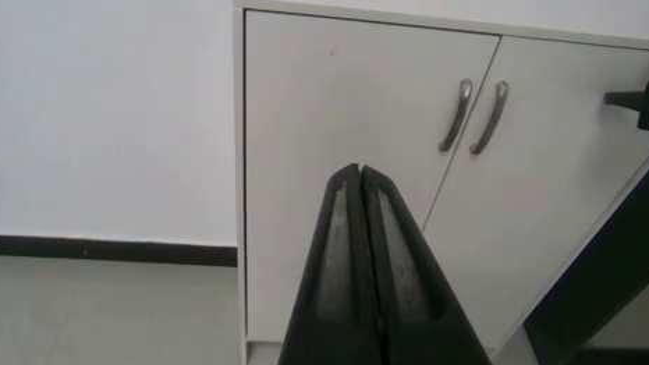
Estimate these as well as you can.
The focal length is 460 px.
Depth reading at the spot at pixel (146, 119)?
582 mm
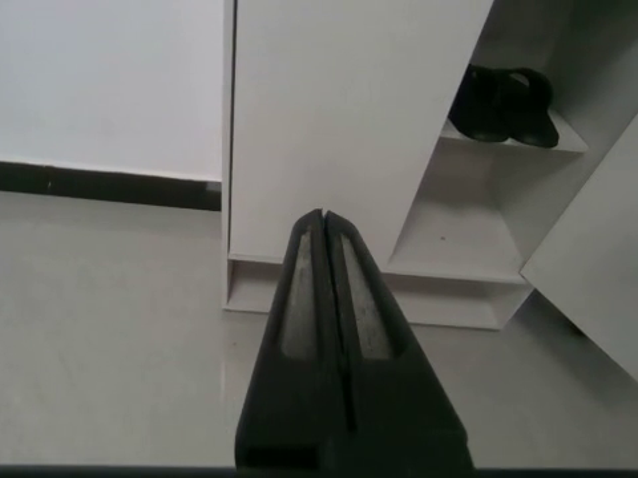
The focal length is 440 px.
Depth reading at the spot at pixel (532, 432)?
495 mm
